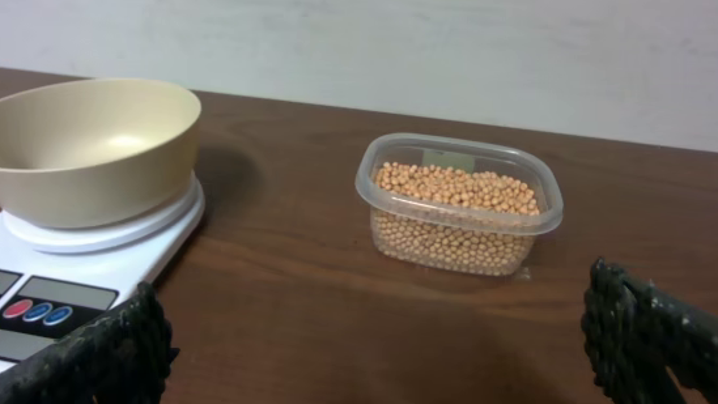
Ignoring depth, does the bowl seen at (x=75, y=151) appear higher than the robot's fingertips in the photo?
Yes.
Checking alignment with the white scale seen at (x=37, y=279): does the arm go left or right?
Left!
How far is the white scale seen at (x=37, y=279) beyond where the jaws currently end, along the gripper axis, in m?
Approx. 0.156m.
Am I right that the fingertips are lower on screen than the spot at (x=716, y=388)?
No.
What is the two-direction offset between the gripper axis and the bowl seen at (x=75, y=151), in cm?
It's 26.1cm left and 7.3cm down in the gripper's frame.
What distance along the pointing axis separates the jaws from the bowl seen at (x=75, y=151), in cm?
Still 27.6cm.
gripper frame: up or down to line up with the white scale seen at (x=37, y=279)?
You'd move down.
